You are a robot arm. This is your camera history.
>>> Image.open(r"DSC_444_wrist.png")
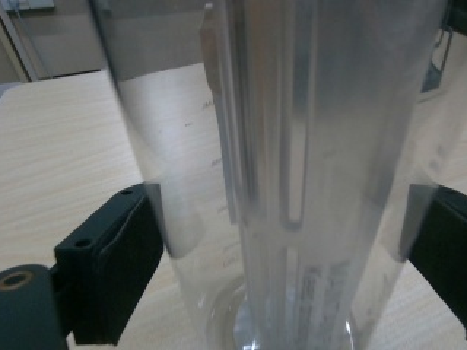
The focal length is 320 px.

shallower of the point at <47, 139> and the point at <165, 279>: The point at <165, 279>.
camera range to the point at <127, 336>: 0.147 m.
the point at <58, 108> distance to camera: 0.364 m.
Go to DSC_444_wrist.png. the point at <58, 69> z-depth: 1.471 m.
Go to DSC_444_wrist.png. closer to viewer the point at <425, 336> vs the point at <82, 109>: The point at <425, 336>.
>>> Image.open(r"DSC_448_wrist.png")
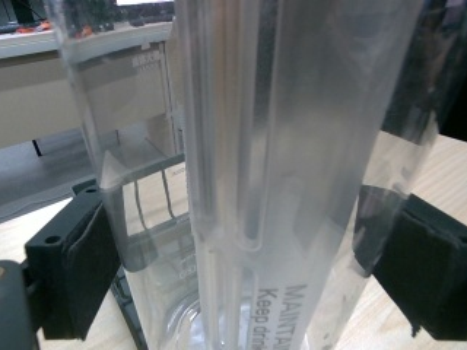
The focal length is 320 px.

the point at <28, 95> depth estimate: 1.264 m.
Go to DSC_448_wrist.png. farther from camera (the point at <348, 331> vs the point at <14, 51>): The point at <14, 51>.
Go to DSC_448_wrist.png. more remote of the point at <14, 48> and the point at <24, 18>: The point at <24, 18>.
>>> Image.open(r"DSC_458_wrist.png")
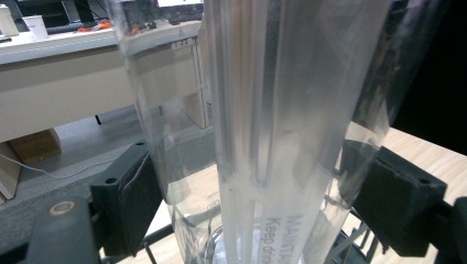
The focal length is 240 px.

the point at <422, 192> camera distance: 0.064 m.
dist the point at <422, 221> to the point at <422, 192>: 0.010 m.
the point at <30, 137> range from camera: 1.480 m.
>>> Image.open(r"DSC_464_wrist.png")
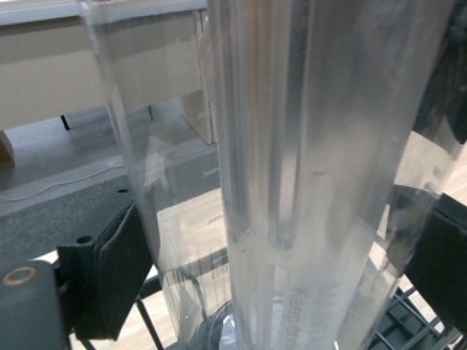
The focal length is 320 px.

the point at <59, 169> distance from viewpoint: 1.560 m.
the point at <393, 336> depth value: 0.196 m.
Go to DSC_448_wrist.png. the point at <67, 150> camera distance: 1.947 m.
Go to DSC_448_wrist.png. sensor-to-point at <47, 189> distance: 1.580 m.
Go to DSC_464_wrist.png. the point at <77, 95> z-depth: 1.296 m.
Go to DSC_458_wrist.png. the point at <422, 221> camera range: 0.067 m.
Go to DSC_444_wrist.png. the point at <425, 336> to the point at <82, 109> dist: 0.364 m.
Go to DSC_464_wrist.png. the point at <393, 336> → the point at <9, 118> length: 1.447 m.
